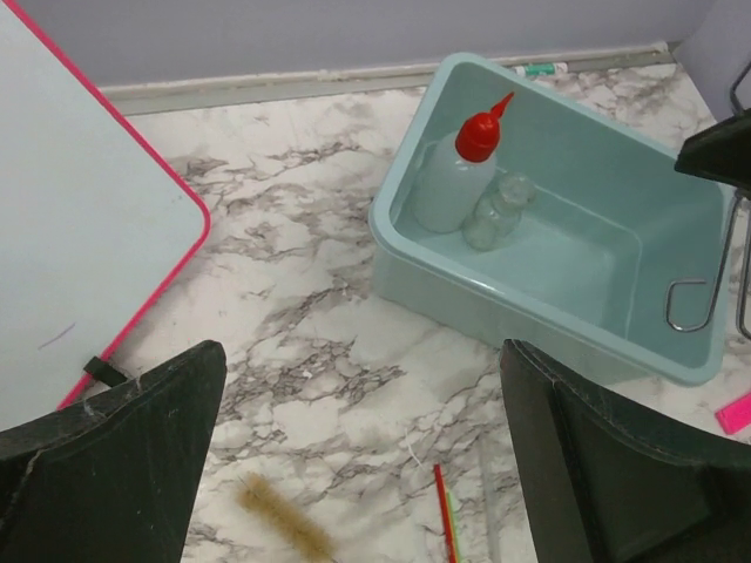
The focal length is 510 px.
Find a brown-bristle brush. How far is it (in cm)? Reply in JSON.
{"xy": [258, 497], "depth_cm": 41.2}
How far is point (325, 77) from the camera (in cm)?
59.0
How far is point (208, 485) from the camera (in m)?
0.408
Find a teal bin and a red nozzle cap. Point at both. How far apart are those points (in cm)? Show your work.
Teal bin: at (617, 233), depth ≈ 55.6 cm
Red nozzle cap: at (477, 141), depth ≈ 42.0 cm
Offset in the image plane ≈ 18.9 cm
Depth offset = 55.6 − 42.0 = 13.6 cm
Total distance = √(offset in the image plane² + depth offset²) = √(18.9² + 13.6²) = 23.3 cm
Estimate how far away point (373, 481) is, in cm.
43.6
